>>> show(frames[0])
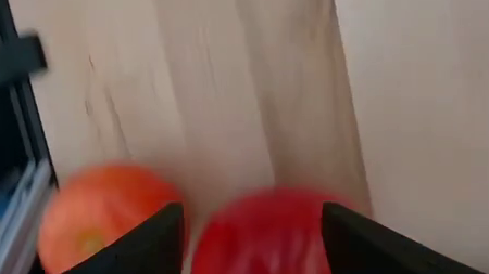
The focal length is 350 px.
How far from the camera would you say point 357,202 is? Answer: 6.9 inches
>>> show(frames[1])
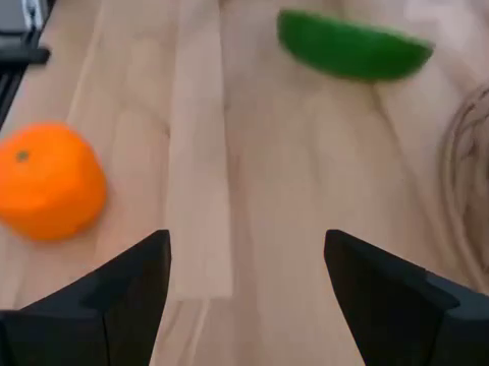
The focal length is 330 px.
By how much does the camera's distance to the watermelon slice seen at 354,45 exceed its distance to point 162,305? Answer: 7.4 inches
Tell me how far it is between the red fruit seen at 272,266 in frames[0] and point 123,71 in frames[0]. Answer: 5.5 inches
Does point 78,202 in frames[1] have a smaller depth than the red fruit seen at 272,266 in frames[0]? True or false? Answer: False
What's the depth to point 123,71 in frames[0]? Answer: 8.0 inches
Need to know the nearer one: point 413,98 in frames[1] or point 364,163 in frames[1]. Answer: Point 364,163 in frames[1]
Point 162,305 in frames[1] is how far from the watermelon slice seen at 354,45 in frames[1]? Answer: 10.5 inches
